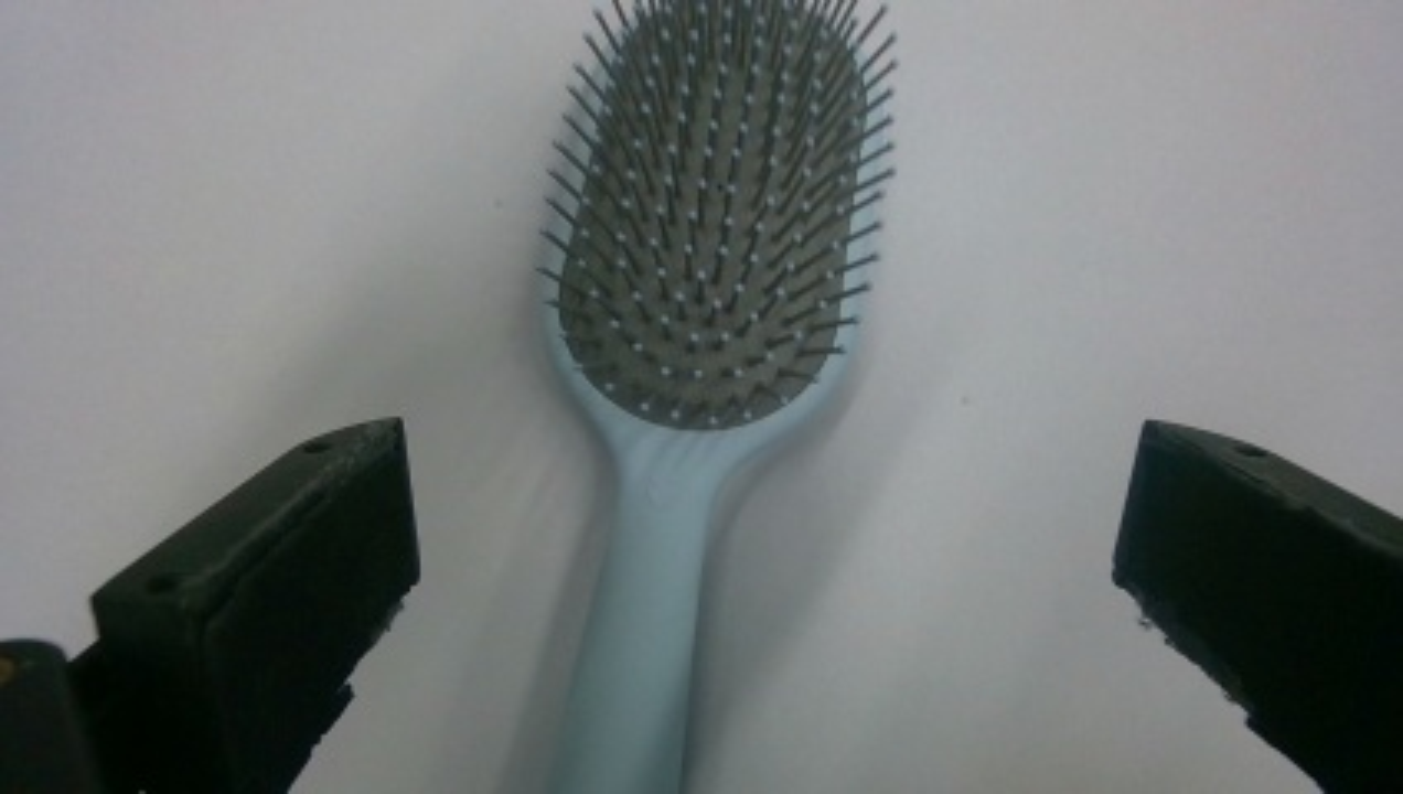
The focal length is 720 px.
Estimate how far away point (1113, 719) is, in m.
0.16
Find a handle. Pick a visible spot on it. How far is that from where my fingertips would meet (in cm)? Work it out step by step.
Where the fingertips would meet: at (762, 444), depth ≈ 11.4 cm
Handle: at (630, 686), depth ≈ 14.8 cm
Forward = object depth - fingertip depth = 14.8 - 11.4 = 3.4 cm
Right of the fingertips ≈ -2.4 cm
Down from the fingertips ≈ 5.2 cm
Straight-line distance = sqrt(forward^2 + right^2 + down^2) = sqrt(3.4^2 + (-2.4)^2 + 5.2^2) = 6.7 cm
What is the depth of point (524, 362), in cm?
17.3
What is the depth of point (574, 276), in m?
0.16
